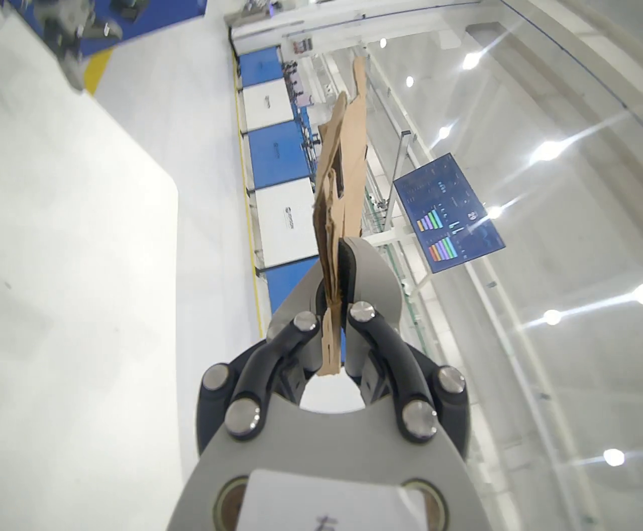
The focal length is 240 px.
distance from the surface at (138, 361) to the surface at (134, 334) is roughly 0.06 m
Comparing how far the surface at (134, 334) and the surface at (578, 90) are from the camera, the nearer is the surface at (134, 334).
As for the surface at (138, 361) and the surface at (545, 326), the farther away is the surface at (545, 326).
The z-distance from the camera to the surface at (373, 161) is 6.26 m.
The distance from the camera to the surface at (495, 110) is 4.65 m.
